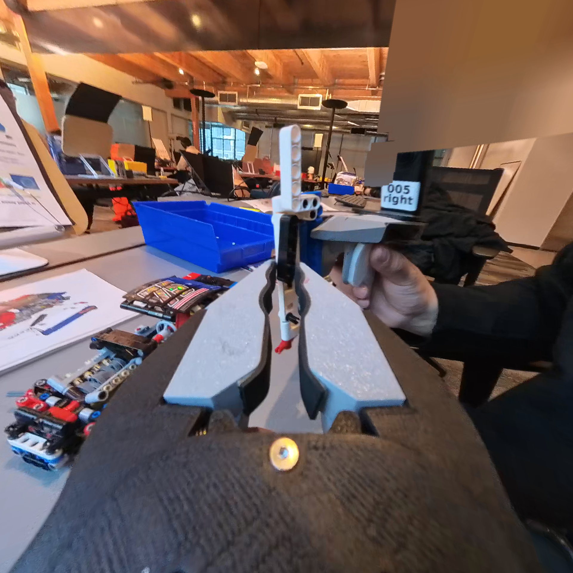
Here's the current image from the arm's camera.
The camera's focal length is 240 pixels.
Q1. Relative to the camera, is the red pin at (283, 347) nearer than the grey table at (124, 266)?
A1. Yes

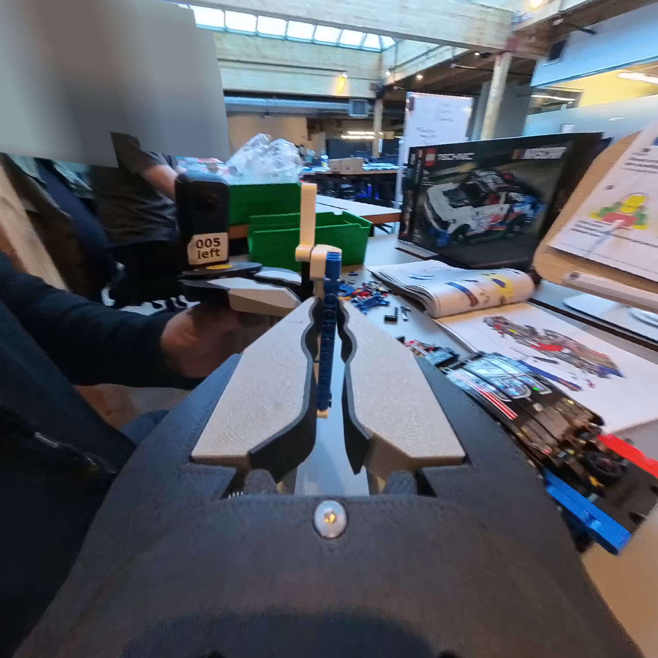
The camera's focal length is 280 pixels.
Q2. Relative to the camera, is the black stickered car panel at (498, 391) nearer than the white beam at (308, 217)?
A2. No

